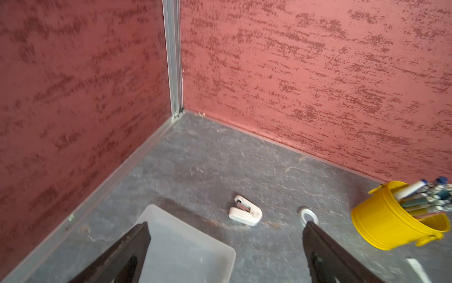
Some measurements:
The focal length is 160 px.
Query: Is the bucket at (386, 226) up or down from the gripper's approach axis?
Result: down
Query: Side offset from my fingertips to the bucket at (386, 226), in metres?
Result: right by 0.335
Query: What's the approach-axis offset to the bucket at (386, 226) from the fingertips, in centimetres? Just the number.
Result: 15.2
